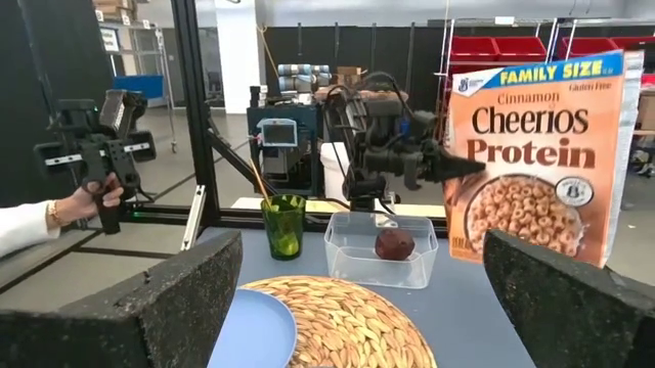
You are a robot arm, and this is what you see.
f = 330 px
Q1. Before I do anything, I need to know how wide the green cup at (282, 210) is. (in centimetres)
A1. Approximately 7.3 cm

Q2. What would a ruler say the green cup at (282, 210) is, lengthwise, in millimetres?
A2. Approximately 132 mm

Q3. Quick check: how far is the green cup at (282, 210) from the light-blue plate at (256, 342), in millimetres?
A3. Approximately 294 mm

